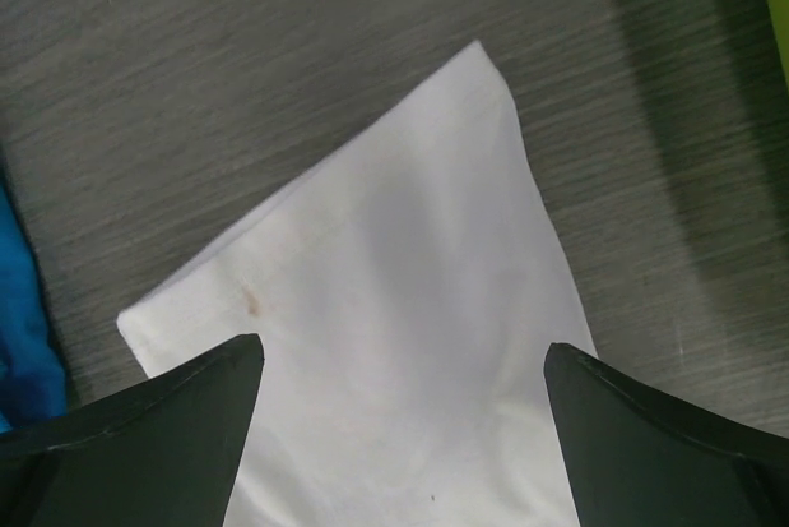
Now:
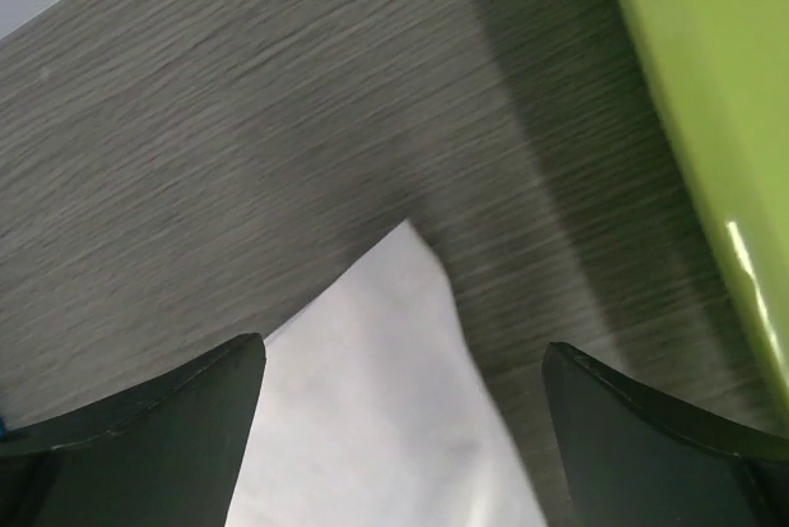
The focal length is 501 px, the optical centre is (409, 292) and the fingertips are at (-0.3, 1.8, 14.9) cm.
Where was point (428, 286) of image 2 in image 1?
[488, 115]
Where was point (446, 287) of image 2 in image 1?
[511, 116]
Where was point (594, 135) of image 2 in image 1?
out of view
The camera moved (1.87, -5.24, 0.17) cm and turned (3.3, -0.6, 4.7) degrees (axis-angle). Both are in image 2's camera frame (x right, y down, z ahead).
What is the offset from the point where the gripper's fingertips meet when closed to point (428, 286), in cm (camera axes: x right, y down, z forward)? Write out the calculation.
Match in image 1: (488, 115)
Lens distortion: small
Without the rotation = (488, 115) rotated by (-3.3, 0.6, -4.7) degrees = (478, 141)
Disparity in y = 141 - 286 = -145 px
Pixels from centre = 141 - 292 = -151 px
Depth = (focal length * move down - pixels from centre * move ahead) / disparity = (501 * (-5.24) - (-151) * 0.17) / (-145) = (-2625.24 - (-25.67)) / (-145) = -2599.57 / (-145) = 17.9 cm
Right of the camera = (x - centre x) * depth / focal length = (428 - 409) * 17.9 / 501 = 0.7 cm
Down from the camera = (y - centre y) * depth / focal length = (286 - 292) * 17.9 / 501 = -0.2 cm
From the fingertips = (right, down, depth) - fingertips = (0.7, -0.2, 17.9) - (-0.3, 1.8, 14.9) = (1.0, -2.0, 3.0) cm
Would the fingertips close on that exact spot? no
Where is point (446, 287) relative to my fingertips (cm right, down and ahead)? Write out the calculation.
Match in image 1: (511, 116)
Lens distortion: small
Without the rotation = (511, 116) rotated by (-3.3, 0.6, -4.7) degrees = (501, 140)
Disparity in y = 140 - 287 = -147 px
Pixels from centre = 140 - 292 = -152 px
Depth = (focal length * move down - pixels from centre * move ahead) / disparity = (501 * (-5.24) - (-152) * 0.17) / (-147) = (-2625.24 - (-25.84)) / (-147) = -2599.4 / (-147) = 17.7 cm
Right of the camera = (x - centre x) * depth / focal length = (446 - 409) * 17.7 / 501 = 1.3 cm
Down from the camera = (y - centre y) * depth / focal length = (287 - 292) * 17.7 / 501 = -0.2 cm
From the fingertips = (right, down, depth) - fingertips = (1.3, -0.2, 17.7) - (-0.3, 1.8, 14.9) = (1.6, -2.0, 2.8) cm
Would the fingertips close on that exact spot? no
